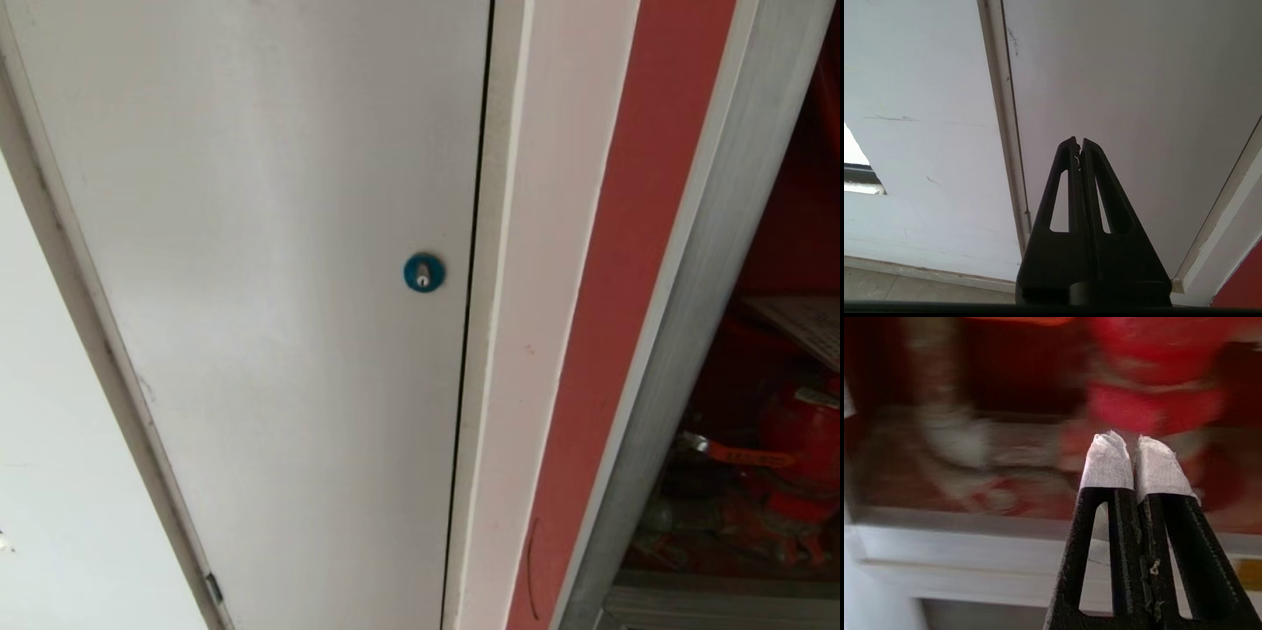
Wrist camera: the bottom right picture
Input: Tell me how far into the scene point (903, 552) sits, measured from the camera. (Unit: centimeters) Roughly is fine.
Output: about 39 centimeters
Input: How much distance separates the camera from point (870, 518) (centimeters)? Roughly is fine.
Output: about 39 centimeters
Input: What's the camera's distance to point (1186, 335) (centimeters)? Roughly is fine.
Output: about 30 centimeters
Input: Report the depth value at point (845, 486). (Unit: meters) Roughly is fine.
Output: about 0.37 meters
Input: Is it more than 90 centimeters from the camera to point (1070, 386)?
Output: no
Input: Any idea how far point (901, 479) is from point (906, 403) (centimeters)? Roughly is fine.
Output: about 11 centimeters
